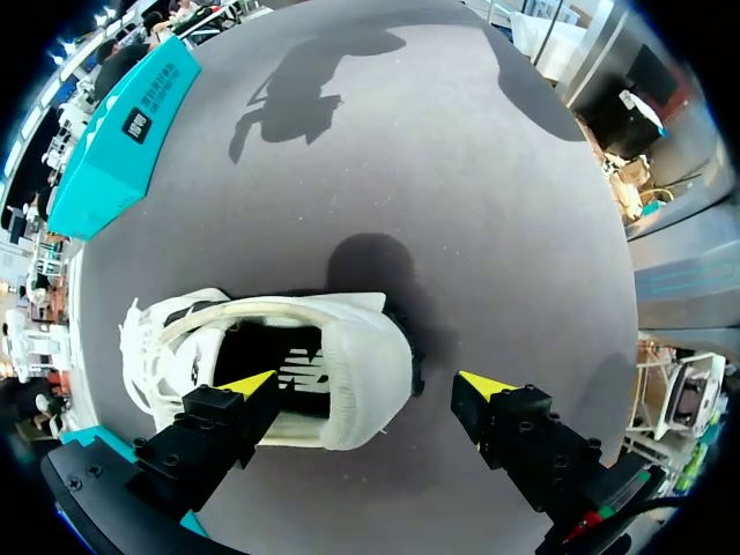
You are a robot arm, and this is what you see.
Prompt: depth of the insole located at [298, 372]
Round it. Tell me briefly.
Response: Estimated at 15 centimetres.

Prompt: What's the camera depth reading for the spot at pixel [452, 201]? Round it. Tell me briefly.
Response: The camera is 19 centimetres from the spot at pixel [452, 201].

Prompt: The spot at pixel [379, 251] — depth? Round it. Tell me briefly.
Response: Roughly 19 centimetres.

Prompt: Report the depth value at the spot at pixel [466, 352]. Round it. Tell me briefly.
Response: Looks like 18 centimetres.

